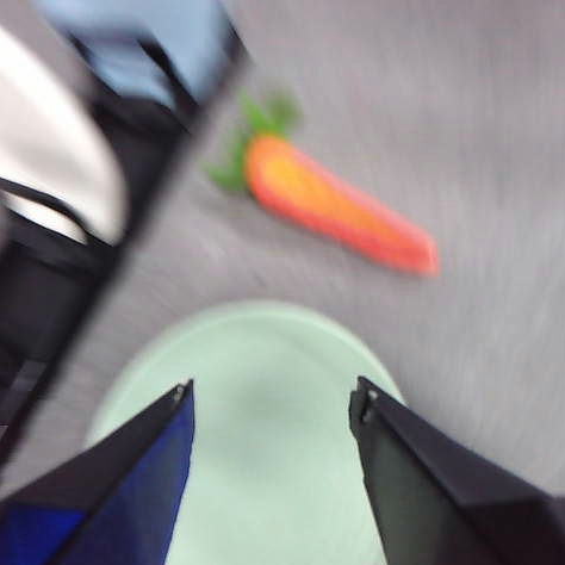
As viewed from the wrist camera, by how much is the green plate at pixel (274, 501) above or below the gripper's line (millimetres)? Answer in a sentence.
Measured in the wrist cam image, the green plate's vertical distance from the end effector's aim line is 147 mm down.

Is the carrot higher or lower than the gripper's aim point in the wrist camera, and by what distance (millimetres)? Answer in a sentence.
In the tool frame, the up-or-down offset from the tool line to the carrot is 15 mm up.

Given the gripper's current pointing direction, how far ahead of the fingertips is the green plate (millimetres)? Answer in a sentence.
In the pointing direction, the distance still to close between the jaws and the green plate is 128 mm.

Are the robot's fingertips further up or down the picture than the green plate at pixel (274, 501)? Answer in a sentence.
The robot's fingertips are further up in the picture.

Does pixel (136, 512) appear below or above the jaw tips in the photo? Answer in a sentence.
In the photo, pixel (136, 512) is below the jaw tips.

